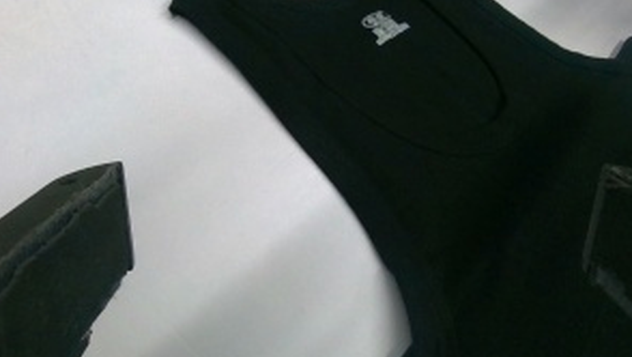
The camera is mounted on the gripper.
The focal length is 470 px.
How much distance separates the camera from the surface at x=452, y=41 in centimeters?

around 30.3cm

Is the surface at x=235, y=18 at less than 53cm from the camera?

yep

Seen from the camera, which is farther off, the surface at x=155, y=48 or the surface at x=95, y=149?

the surface at x=155, y=48

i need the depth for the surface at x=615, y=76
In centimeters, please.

around 32.5cm

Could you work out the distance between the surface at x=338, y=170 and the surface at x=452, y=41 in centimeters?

around 13.9cm

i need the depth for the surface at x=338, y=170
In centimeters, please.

around 22.8cm

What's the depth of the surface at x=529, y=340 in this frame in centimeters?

around 20.4cm

